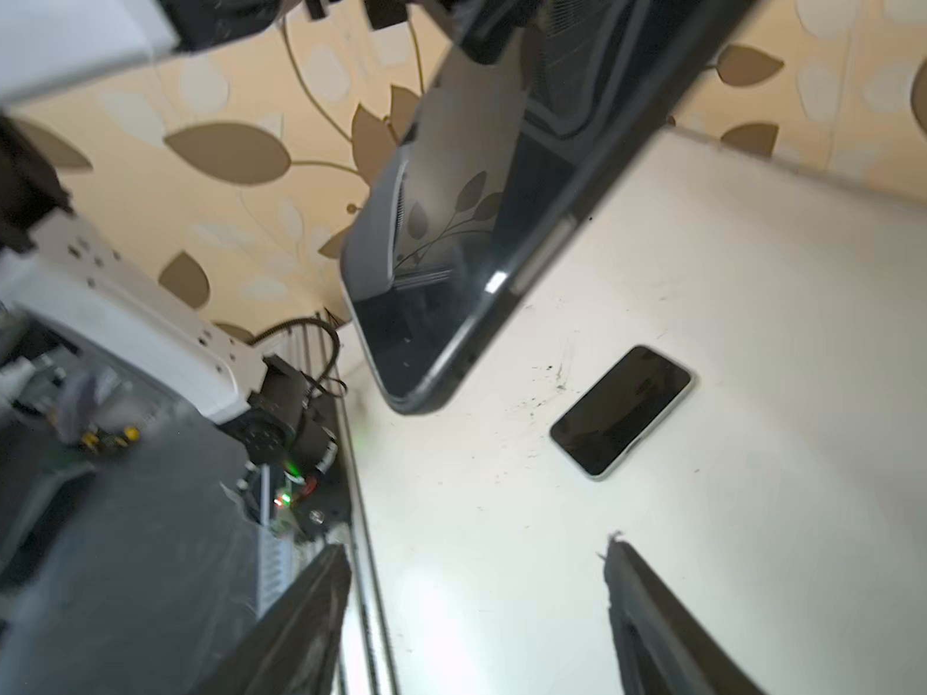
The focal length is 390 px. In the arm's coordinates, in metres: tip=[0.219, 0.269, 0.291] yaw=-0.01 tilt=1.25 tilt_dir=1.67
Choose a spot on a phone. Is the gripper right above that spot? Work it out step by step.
Phone: pixel (643, 387)
Going straight down, the gripper lands at: (594, 689)
Offset right in the picture ≈ 0.102 m
Offset up in the picture ≈ 0.226 m
Picture right, in the arm's axes = (cos(yaw), sin(yaw)) = (cos(-0.01), sin(-0.01)) = (1.000, -0.010)
Picture up, in the arm's axes = (-sin(yaw), cos(yaw)) = (0.010, 1.000)
Move = offset right × picture right + offset up × picture up = 0.102 × (1.000, -0.010) + 0.226 × (0.010, 1.000) = (0.104, 0.225) m
Goal = tip + move = (0.219, 0.269) + (0.104, 0.225) = (0.323, 0.494) m
Length of the move = √(0.104² + 0.225²) = 0.248 m
Lined up (within 0.02 m)? 0.248 ≥ 0.02, so no
